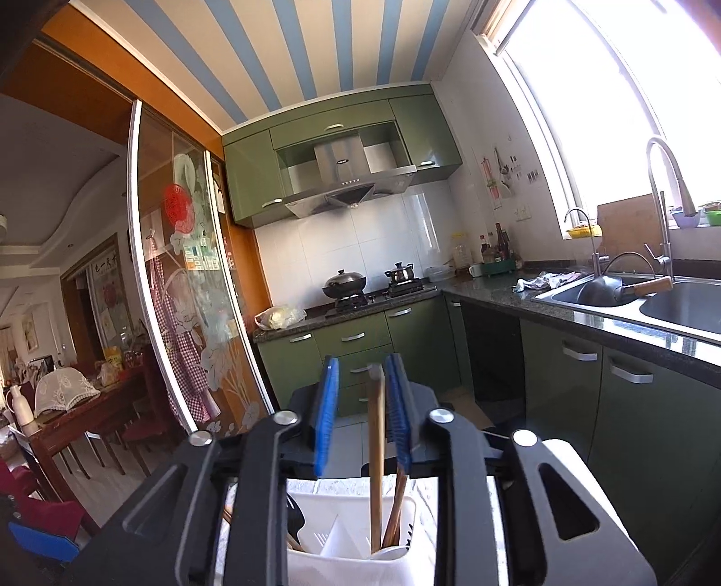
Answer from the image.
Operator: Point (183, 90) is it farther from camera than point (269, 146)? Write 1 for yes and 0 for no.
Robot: 0
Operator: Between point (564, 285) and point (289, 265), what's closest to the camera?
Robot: point (564, 285)
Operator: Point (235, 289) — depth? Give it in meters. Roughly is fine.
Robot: about 1.7 m
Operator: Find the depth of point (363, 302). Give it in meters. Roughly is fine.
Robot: about 1.9 m
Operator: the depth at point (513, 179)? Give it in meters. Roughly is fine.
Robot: about 1.4 m
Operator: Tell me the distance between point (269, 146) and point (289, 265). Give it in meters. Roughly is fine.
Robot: about 1.0 m
